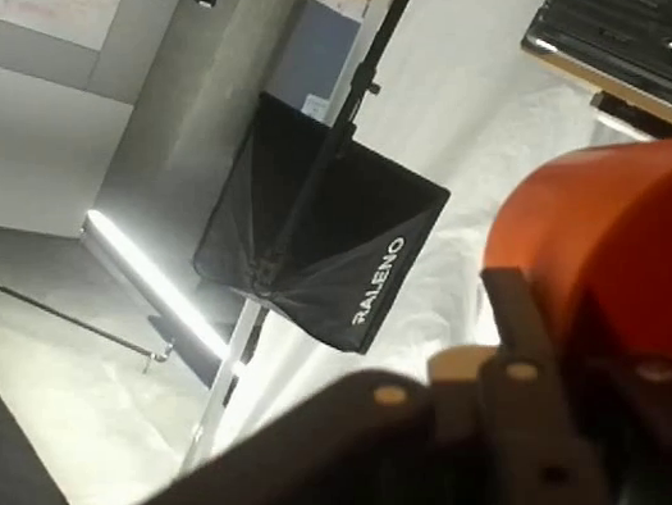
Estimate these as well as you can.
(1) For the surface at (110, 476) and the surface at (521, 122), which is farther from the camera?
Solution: the surface at (110, 476)
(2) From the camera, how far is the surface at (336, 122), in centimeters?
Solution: about 139 cm
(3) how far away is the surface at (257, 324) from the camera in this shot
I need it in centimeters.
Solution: about 212 cm
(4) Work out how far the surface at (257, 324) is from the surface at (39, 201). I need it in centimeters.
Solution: about 311 cm
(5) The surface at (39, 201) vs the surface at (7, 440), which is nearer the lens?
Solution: the surface at (7, 440)
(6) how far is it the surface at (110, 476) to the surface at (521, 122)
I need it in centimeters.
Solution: about 217 cm
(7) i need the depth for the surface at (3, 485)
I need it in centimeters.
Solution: about 318 cm
